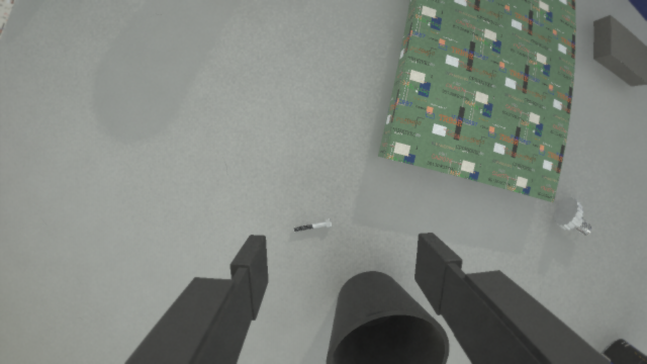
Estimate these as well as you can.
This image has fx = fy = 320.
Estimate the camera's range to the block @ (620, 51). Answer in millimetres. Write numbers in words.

One hundred ninety-three millimetres.

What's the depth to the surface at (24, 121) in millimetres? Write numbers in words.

Two hundred twenty millimetres.

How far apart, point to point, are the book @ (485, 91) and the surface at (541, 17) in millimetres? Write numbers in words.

Ninety-four millimetres.

